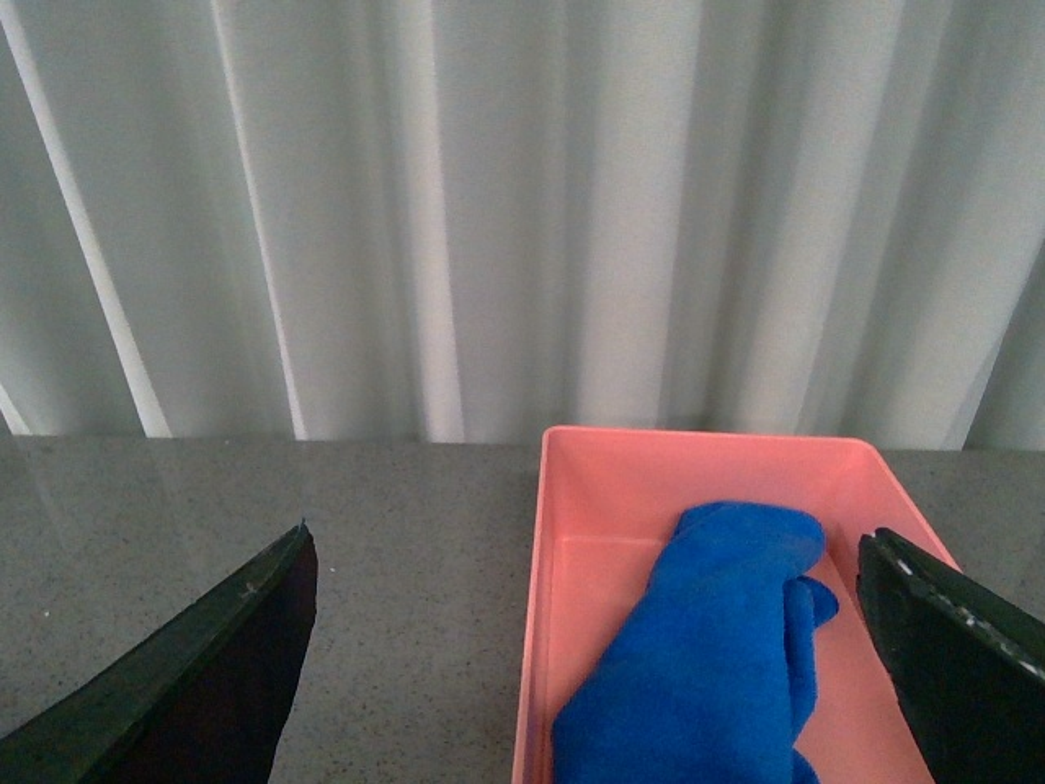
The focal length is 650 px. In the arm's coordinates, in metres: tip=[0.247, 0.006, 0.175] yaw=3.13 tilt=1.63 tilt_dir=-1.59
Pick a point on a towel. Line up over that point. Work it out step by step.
Towel: pixel (719, 654)
Going straight down, the gripper lands: below the image
Offset right in the image ≈ 0.103 m
Offset up in the image ≈ 0.193 m
Image right, in the arm's axes = (cos(yaw), sin(yaw)) = (cos(3.13), sin(3.13)) = (-1.000, 0.012)
Image up, in the arm's axes = (-sin(yaw), cos(yaw)) = (-0.012, -1.000)
Move = offset right × image right + offset up × image up = 0.103 × (-1.000, 0.012) + 0.193 × (-0.012, -1.000) = (-0.105, -0.192) m
Target = tip + move = (0.247, 0.006) + (-0.105, -0.192) = (0.142, -0.186) m
Length of the move = √((-0.105)² + (-0.192)²) = 0.219 m
Lined up to begin with (within 0.02 m)? 0.219 ≥ 0.02, so no
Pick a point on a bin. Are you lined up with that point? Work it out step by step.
Bin: pixel (564, 474)
Going straight down, the gripper lands: below the image
Offset right in the image ≈ 0.020 m
Offset up in the image ≈ 0.358 m
Image right, in the arm's axes = (cos(yaw), sin(yaw)) = (cos(3.13), sin(3.13)) = (-1.000, 0.012)
Image up, in the arm's axes = (-sin(yaw), cos(yaw)) = (-0.012, -1.000)
Move = offset right × image right + offset up × image up = 0.020 × (-1.000, 0.012) + 0.358 × (-0.012, -1.000) = (-0.024, -0.358) m
Target = tip + move = (0.247, 0.006) + (-0.024, -0.358) = (0.223, -0.352) m
Length of the move = √((-0.024)² + (-0.358)²) = 0.359 m
Lined up (within 0.02 m)? 0.359 ≥ 0.02, so no
